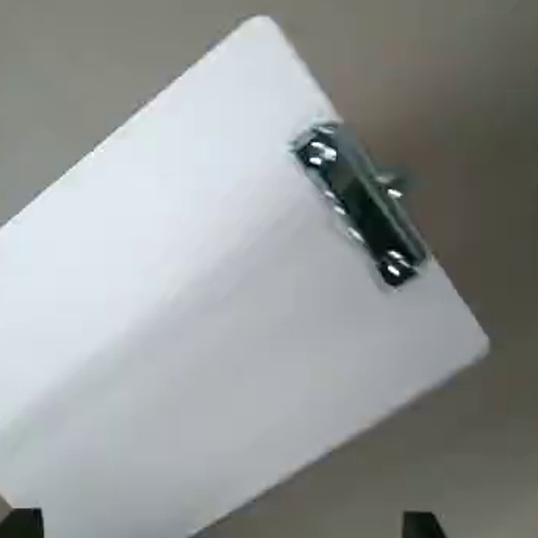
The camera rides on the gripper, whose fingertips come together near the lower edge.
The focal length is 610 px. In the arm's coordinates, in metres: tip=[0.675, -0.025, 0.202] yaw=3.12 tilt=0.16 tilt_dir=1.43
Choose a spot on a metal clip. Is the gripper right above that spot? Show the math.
Metal clip: pixel (366, 196)
Where the gripper would land: (257, 310)
Gap right in the image ≈ 0.061 m
Gap up in the image ≈ 0.065 m
Image right, in the arm's axes = (cos(yaw), sin(yaw)) = (cos(3.12), sin(3.12)) = (-1.000, 0.022)
Image up, in the arm's axes = (-sin(yaw), cos(yaw)) = (-0.022, -1.000)
Move = gap right × image right + gap up × image up = 0.061 × (-1.000, 0.022) + 0.065 × (-0.022, -1.000) = (-0.062, -0.064) m
Target = tip + move = (0.675, -0.025) + (-0.062, -0.064) = (0.613, -0.089) m
Distance to move = √((-0.062)² + (-0.064)²) = 0.089 m
Lined up (within 0.02 m)? 0.089 ≥ 0.02, so no
